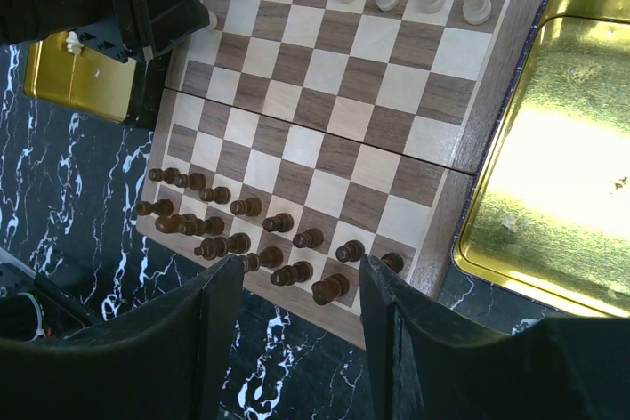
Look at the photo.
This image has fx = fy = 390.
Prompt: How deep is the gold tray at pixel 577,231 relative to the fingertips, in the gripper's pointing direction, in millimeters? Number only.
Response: 64

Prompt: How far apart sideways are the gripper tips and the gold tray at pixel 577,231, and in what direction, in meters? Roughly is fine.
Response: right: 0.17

